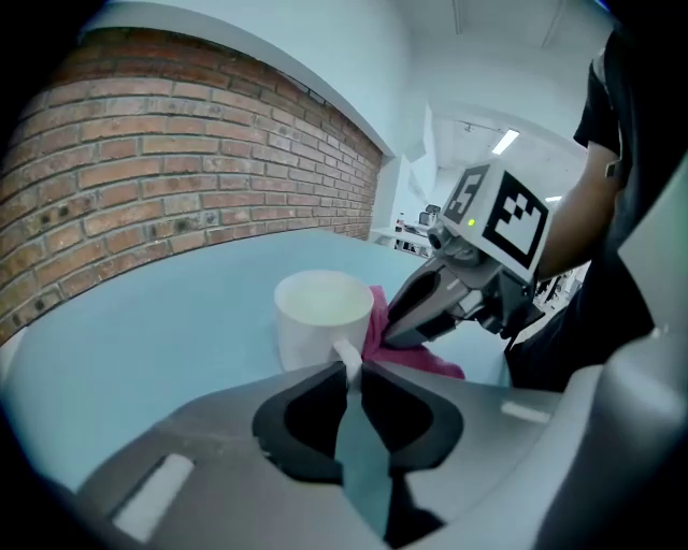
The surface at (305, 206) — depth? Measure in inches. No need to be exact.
29 inches
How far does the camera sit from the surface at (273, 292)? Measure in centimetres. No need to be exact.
28 centimetres
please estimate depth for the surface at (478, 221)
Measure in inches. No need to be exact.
3 inches
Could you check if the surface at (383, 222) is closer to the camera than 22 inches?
Nope
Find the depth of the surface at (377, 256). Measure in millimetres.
549 millimetres
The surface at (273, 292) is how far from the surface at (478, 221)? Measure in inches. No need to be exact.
12 inches
